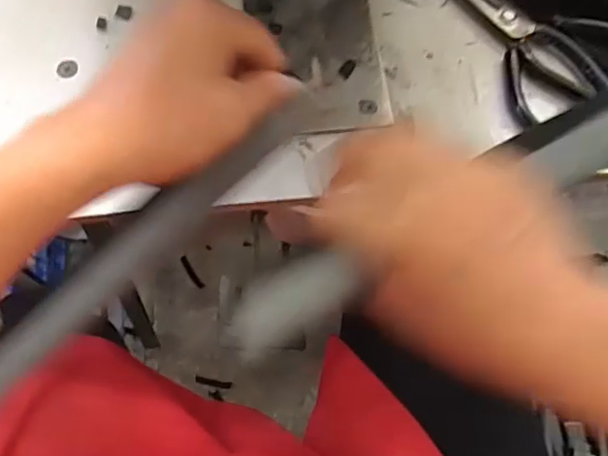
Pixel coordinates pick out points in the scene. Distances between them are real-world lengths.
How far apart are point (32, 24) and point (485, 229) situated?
0.36 metres

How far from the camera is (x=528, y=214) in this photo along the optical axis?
250 millimetres

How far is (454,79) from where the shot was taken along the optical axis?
420 millimetres

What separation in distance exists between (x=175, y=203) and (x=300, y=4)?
0.659 ft

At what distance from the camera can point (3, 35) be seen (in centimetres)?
39.7

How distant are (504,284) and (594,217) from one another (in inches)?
41.23

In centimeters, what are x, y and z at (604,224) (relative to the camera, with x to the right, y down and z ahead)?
(54.7, -0.6, 117.7)

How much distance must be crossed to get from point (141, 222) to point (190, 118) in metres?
0.10

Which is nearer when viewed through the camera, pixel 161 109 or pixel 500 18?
pixel 161 109

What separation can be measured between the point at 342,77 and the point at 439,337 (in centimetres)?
21.9

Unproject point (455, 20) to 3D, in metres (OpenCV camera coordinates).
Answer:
(0.105, -0.150, 0.438)

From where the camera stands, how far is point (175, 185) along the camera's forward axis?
1.035 ft

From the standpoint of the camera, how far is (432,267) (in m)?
0.24

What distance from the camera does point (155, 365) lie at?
98.3 cm

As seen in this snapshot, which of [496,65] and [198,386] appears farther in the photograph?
[198,386]

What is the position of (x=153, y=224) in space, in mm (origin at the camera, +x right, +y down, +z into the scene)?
(-88, -2, 319)

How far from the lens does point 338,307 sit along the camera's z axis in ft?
0.86

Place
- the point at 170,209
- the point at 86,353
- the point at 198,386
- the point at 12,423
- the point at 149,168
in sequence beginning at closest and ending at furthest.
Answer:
the point at 149,168 < the point at 170,209 < the point at 12,423 < the point at 86,353 < the point at 198,386

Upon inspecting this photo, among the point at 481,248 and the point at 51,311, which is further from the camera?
the point at 51,311

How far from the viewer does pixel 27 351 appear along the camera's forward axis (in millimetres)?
331

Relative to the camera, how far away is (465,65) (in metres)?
0.42

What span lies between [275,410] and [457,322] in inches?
30.28

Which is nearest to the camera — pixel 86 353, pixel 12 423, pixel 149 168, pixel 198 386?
pixel 149 168
